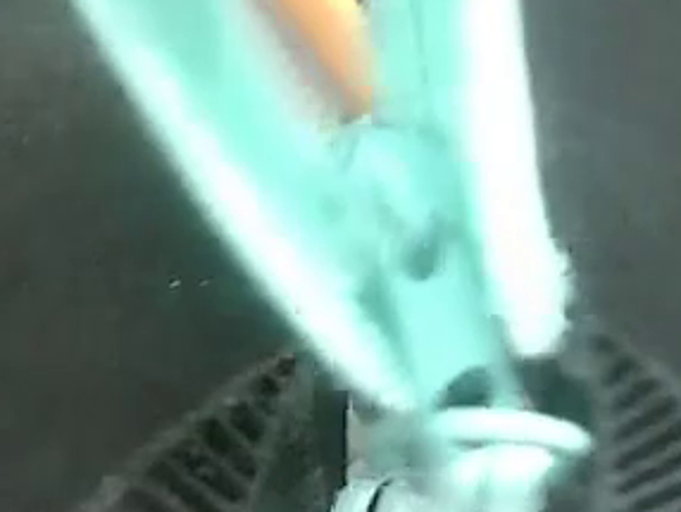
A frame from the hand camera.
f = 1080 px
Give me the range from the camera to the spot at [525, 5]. Roughly 31.6 centimeters
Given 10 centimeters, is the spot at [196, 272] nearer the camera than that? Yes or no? No
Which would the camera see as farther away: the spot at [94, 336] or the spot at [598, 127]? The spot at [598, 127]
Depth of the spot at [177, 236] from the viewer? Roughly 24.9 centimeters
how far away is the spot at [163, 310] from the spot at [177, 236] Roughly 1.8 centimeters
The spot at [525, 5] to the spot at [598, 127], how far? Roughly 4.2 centimeters
